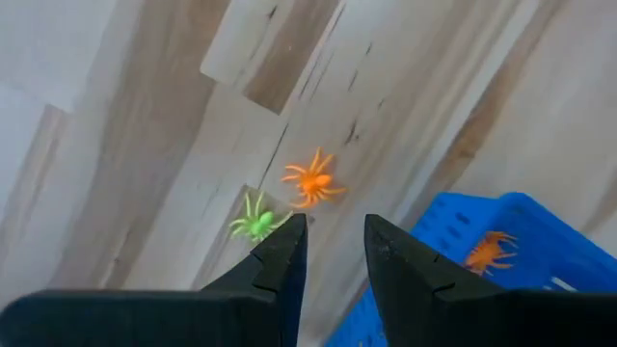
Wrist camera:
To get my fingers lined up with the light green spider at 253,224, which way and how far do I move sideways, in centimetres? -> 4.1 centimetres to the left
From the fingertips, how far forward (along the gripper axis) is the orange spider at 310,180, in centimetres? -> 5.8 centimetres
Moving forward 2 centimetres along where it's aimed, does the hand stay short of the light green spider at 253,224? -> yep
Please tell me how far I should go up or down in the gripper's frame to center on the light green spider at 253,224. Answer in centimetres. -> 2.7 centimetres down
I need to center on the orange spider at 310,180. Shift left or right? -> left
